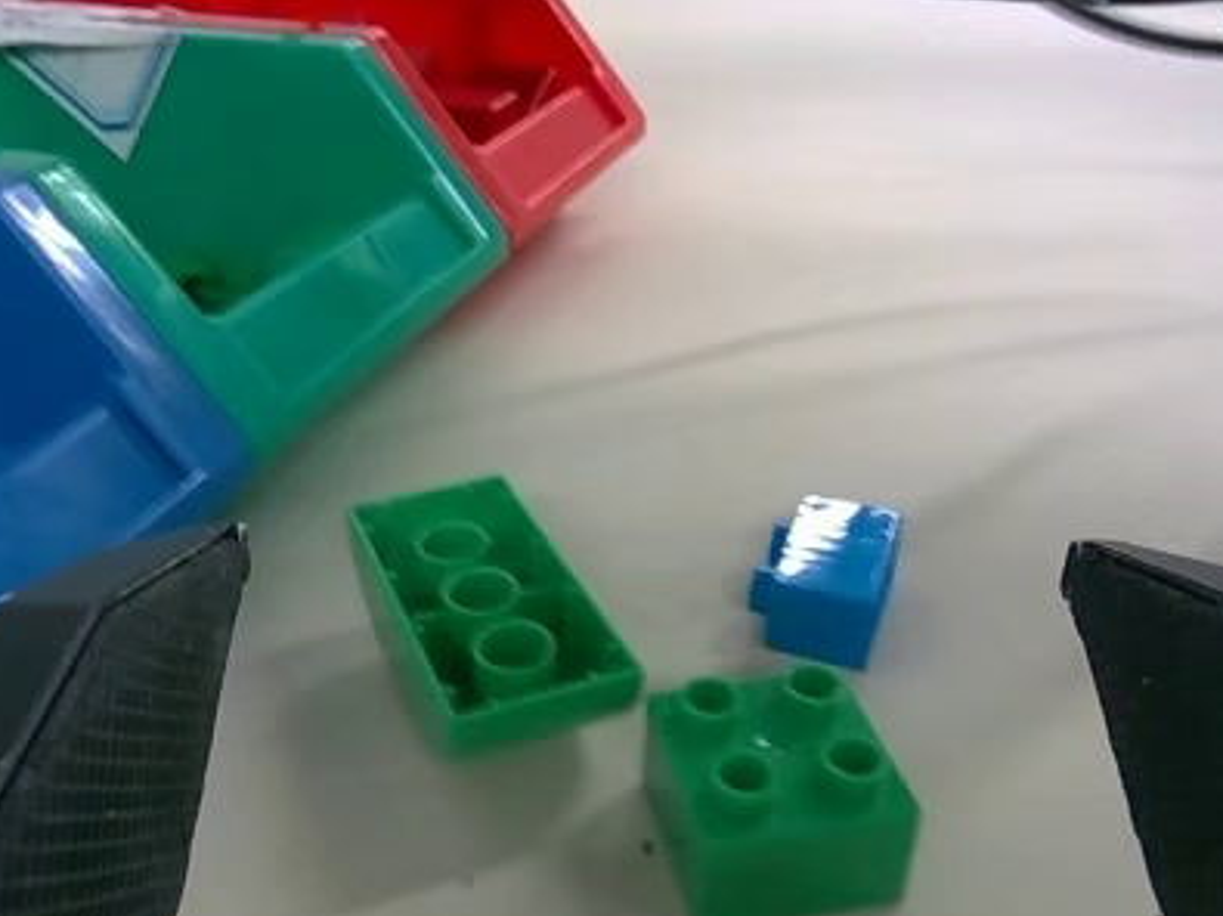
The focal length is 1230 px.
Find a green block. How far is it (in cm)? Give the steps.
Position in the image: (506, 654)
Endpoints: (392, 653), (569, 572)
Size in pixels = √((569 − 392)² + (653 − 572)²) = 195 px
Actual size ≈ 3.3 cm
Depth = focal length × actual size ÷ size in pixels = 1230 × 3.3 ÷ 195 = 20.8 cm
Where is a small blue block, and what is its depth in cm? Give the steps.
Position in the image: (825, 583)
Endpoints: (770, 561), (886, 594)
Size in pixels = √((886 − 770)² + (594 − 561)²) = 121 px
Actual size ≈ 2.2 cm
Depth = focal length × actual size ÷ size in pixels = 1230 × 2.2 ÷ 121 = 22.4 cm
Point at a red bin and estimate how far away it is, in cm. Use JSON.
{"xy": [487, 44], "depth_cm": 42.9}
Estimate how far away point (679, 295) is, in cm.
36.4
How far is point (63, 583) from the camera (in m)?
0.081
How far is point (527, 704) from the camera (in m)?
0.184
